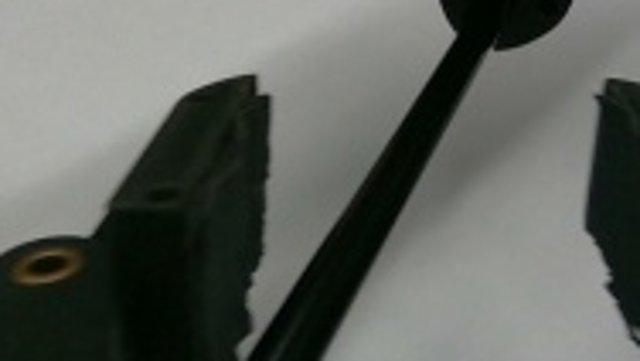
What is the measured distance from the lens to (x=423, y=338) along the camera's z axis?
0.209 metres

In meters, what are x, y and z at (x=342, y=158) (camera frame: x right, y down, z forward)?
(0.008, -0.008, 0.259)

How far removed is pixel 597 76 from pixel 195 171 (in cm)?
25.4

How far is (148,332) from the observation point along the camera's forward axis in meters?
0.076

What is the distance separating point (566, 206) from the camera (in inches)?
9.60

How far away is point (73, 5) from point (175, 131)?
26.7 cm

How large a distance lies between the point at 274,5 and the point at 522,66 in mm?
113

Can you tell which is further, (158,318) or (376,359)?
(376,359)

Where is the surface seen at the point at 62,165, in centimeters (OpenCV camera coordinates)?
(-8.7, -0.6, 25.7)

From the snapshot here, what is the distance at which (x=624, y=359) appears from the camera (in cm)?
20.4

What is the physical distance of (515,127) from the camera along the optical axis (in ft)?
0.890

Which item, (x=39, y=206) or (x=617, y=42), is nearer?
(x=39, y=206)

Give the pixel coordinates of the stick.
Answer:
(355,250)

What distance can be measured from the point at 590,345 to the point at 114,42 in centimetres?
21.6

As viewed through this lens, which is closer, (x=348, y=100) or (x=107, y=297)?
(x=107, y=297)

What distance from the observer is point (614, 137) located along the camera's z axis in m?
0.095

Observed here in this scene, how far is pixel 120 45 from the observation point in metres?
0.307

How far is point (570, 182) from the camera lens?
0.251 metres
